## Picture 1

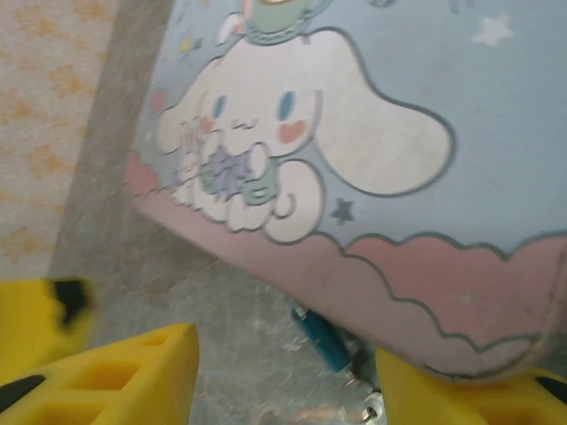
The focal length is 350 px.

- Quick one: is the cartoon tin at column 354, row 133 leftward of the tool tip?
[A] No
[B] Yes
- [A]
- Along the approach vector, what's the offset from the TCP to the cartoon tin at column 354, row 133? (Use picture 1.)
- 0.3 in.
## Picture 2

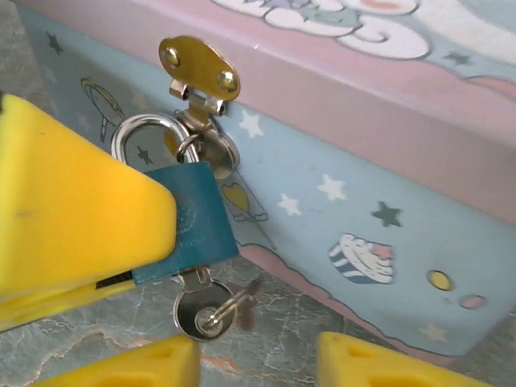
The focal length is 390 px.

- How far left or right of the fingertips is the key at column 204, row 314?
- Left: 0.5 in.
